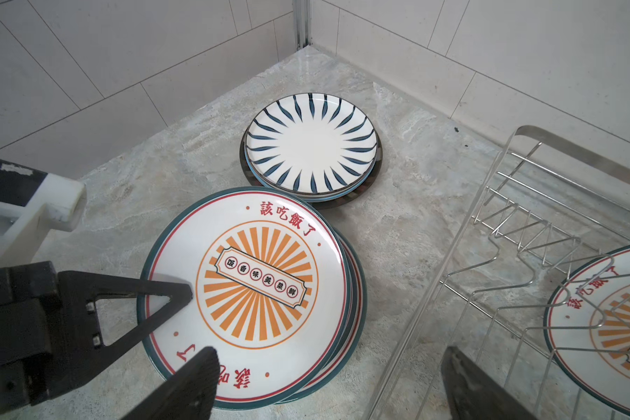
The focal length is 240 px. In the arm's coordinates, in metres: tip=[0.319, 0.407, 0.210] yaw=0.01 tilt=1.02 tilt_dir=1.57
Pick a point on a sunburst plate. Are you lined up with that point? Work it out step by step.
Sunburst plate: pixel (247, 291)
Where the gripper would land, going straight down: (318, 373)
Error right in the picture ≈ -0.066 m
Error up in the picture ≈ 0.062 m
Picture right, in the arm's axes = (cos(yaw), sin(yaw)) = (cos(0.01), sin(0.01)) = (1.000, 0.010)
Picture up, in the arm's axes = (-sin(yaw), cos(yaw)) = (-0.010, 1.000)
Move = error right × picture right + error up × picture up = -0.066 × (1.000, 0.010) + 0.062 × (-0.010, 1.000) = (-0.067, 0.061) m
Target = tip + move = (0.319, 0.407) + (-0.067, 0.061) = (0.252, 0.468) m
Distance to move = √((-0.067)² + 0.061²) = 0.091 m
Lined up (within 0.02 m)? 0.091 ≥ 0.02, so no
